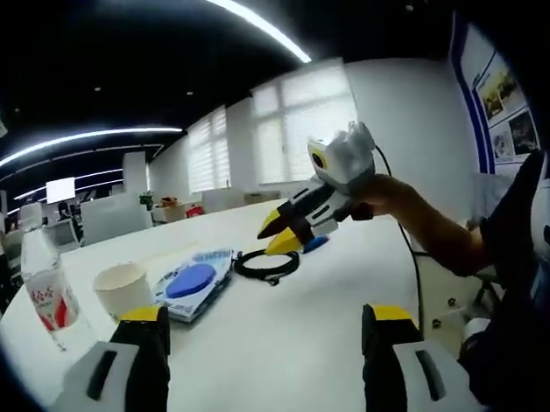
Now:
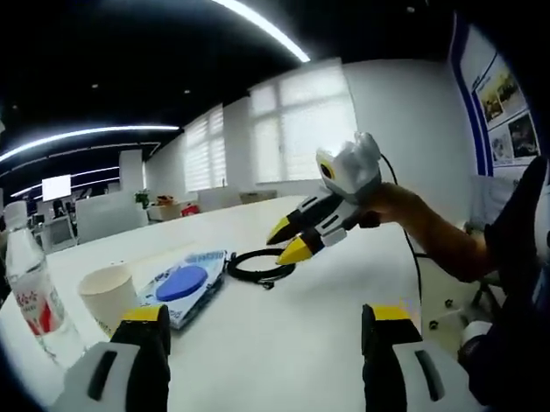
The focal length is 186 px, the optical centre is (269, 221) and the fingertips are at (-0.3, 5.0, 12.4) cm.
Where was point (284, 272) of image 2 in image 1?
[288, 269]
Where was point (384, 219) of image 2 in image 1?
[378, 211]
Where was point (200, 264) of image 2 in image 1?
[208, 262]
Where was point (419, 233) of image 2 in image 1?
[415, 228]
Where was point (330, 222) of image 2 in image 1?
[321, 212]
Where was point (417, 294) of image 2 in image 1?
[416, 292]
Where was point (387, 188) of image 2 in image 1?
[381, 179]
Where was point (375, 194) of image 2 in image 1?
[368, 186]
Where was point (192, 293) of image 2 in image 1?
[201, 290]
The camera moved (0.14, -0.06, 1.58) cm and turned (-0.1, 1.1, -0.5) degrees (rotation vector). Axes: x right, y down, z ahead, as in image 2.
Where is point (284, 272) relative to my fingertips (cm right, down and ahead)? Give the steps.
Same point in image 1: (288, 269)
Lens distortion: small
Without the rotation = (288, 269) rotated by (0.1, -1.1, 0.5) degrees = (284, 269)
Parallax in y = 269 - 272 = -3 px, too small to triangulate
Depth by eye ≈ 29.5 cm
Right of the camera ≈ 2.3 cm
Down from the camera ≈ 8.3 cm
From the fingertips = (right, down, depth) - fingertips = (2.3, 8.3, 29.5) - (-0.3, 5.0, 12.4) = (2.6, 3.3, 17.1) cm
Would closing now pinch that exact spot? no
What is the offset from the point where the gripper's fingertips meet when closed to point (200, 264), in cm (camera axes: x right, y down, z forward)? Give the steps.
Same point in image 1: (208, 262)
Lens distortion: small
Without the rotation = (208, 262) rotated by (0.1, -1.1, 0.5) degrees = (204, 261)
Parallax in x = 204 - 200 = 4 px, too small to triangulate
Depth by eye ≈ 33.5 cm
Right of the camera ≈ -13.3 cm
Down from the camera ≈ 8.3 cm
From the fingertips = (right, down, depth) - fingertips = (-13.3, 8.3, 33.5) - (-0.3, 5.0, 12.4) = (-13.0, 3.3, 21.1) cm
Would closing now pinch that exact spot? no
